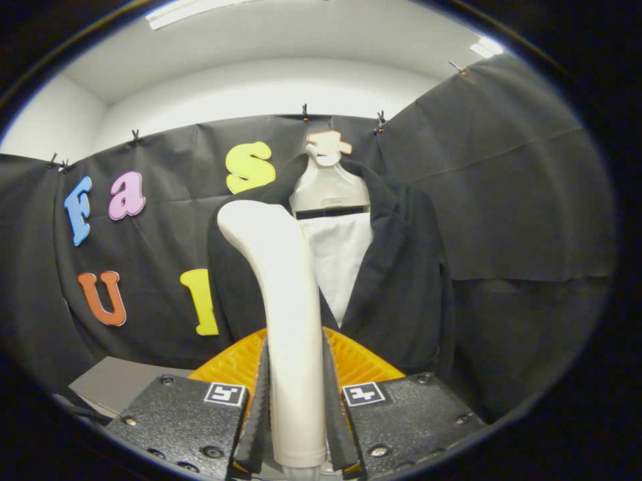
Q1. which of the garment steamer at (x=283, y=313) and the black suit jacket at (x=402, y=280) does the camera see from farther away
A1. black suit jacket

